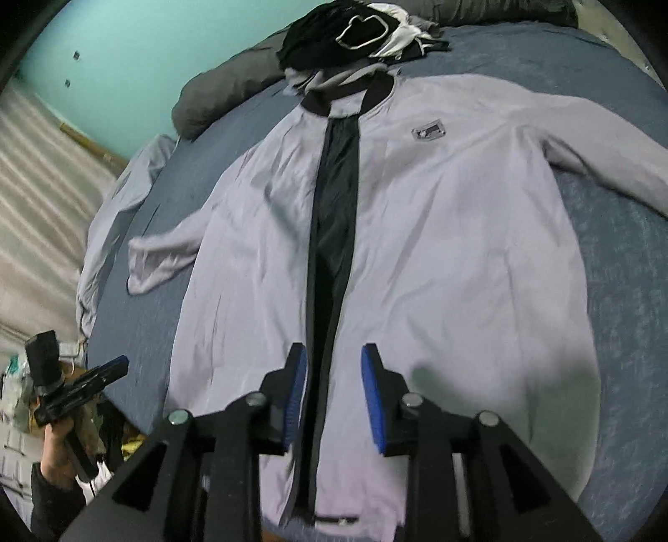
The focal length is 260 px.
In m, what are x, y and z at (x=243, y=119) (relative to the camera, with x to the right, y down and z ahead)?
(-0.300, -0.558, 0.688)

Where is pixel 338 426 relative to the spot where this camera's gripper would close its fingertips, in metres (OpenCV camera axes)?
(0.004, 0.076, 0.055)

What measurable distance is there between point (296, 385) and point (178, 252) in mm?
436

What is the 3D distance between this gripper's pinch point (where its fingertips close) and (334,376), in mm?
90

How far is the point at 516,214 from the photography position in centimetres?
17.8

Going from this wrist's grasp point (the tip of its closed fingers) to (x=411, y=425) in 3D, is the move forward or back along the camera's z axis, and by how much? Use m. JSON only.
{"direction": "back", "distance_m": 0.058}

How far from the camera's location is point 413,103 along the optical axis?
1.055 feet

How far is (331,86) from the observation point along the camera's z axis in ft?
1.402

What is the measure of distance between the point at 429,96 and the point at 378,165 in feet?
0.577

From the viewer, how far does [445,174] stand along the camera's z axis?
0.795 ft

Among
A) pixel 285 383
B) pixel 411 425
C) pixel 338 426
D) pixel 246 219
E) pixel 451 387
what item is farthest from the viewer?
pixel 246 219

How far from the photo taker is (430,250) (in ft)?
0.725

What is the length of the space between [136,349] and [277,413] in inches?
22.58

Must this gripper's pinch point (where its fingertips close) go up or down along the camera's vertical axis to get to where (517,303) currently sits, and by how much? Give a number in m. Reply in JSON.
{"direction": "up", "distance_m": 0.024}

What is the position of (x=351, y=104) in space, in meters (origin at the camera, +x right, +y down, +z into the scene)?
(0.034, -0.338, 0.391)

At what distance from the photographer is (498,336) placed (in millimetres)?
151

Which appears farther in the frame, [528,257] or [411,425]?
[528,257]

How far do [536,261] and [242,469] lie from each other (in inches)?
8.61

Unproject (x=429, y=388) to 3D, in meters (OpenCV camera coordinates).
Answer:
(0.069, 0.073, 0.163)

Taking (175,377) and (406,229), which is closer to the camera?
(406,229)

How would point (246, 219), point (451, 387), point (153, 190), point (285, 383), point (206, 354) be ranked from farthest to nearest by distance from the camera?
point (153, 190), point (246, 219), point (206, 354), point (451, 387), point (285, 383)

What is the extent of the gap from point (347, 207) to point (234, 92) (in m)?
0.875

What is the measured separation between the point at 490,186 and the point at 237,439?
27.0 centimetres

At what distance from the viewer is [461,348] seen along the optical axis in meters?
0.163

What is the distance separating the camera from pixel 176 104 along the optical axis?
77.4 centimetres

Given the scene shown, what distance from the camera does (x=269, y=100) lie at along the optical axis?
0.654m

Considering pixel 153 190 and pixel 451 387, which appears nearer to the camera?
pixel 451 387
